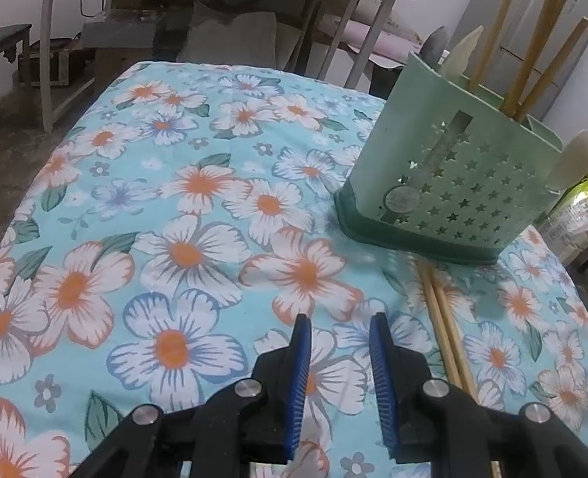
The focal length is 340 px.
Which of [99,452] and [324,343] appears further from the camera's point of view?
[324,343]

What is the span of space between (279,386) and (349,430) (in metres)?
0.092

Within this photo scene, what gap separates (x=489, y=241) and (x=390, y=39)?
6.015 feet

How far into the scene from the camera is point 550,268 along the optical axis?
313 millimetres

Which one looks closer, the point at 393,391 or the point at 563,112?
the point at 393,391

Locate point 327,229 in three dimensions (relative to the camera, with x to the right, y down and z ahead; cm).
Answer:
(2.4, -0.7, 24.4)

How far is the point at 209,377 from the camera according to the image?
0.480 feet

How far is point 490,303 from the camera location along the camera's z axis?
0.244m

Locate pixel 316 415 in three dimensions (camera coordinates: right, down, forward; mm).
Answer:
(9, 86, 149)

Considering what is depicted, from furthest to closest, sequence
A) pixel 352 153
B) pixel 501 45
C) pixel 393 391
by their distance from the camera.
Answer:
1. pixel 501 45
2. pixel 352 153
3. pixel 393 391

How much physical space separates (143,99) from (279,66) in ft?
4.156

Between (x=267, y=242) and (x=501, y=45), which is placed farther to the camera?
(x=501, y=45)

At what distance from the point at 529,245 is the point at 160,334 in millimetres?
393

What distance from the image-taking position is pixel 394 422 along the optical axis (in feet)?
0.223

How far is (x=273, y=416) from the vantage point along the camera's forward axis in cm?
7.1

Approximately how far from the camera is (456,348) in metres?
0.199

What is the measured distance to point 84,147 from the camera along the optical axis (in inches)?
9.62

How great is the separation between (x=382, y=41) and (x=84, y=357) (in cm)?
198.3

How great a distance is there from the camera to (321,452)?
0.136 meters

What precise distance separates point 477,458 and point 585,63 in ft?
8.371

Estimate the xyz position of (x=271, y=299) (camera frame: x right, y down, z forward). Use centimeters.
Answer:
(-1.3, 3.4, 18.8)

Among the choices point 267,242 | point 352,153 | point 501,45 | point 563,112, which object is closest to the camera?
point 267,242

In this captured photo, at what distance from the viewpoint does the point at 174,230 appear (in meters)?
0.194
